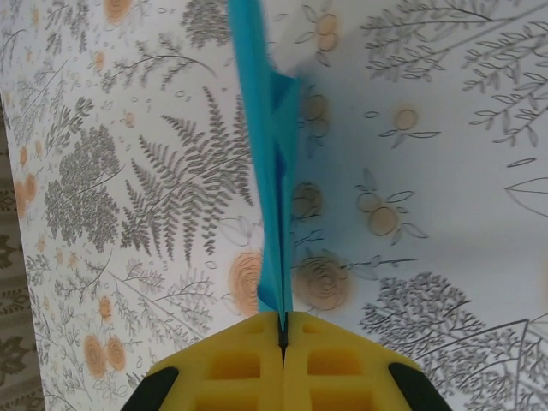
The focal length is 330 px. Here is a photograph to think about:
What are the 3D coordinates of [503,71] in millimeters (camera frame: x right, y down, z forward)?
(78, -46, 114)

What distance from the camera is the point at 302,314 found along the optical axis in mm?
87

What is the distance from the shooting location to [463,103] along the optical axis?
121mm

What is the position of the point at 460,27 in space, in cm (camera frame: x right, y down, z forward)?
(6.7, -6.5, 12.0)

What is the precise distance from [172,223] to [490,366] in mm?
187

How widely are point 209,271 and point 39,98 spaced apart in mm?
290

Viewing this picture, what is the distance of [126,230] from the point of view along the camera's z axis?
0.259 metres

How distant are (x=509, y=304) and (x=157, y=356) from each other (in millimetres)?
226

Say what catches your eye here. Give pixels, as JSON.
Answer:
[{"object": "paper", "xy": [271, 171]}]

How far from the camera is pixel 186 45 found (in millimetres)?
207

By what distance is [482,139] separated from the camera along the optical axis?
11.8 centimetres

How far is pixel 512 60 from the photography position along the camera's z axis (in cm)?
11.2

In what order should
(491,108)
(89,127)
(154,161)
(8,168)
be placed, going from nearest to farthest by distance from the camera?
1. (491,108)
2. (154,161)
3. (89,127)
4. (8,168)

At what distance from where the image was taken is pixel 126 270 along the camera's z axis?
262 mm

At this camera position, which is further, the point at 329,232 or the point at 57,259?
the point at 57,259

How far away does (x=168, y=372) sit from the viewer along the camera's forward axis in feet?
0.201

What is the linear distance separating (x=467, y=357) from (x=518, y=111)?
9.1 cm
